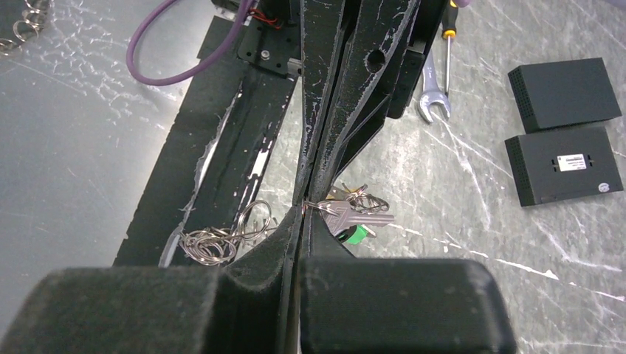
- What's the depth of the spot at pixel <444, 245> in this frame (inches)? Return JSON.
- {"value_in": 16.5}
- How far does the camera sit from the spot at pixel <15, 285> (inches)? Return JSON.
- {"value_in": 12.6}
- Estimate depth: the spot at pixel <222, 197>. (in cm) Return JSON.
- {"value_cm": 37.6}
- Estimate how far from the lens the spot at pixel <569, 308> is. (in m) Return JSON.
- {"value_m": 0.438}
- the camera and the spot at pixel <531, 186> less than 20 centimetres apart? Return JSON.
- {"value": false}
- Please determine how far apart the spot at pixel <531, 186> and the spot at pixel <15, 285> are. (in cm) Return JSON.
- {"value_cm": 61.4}
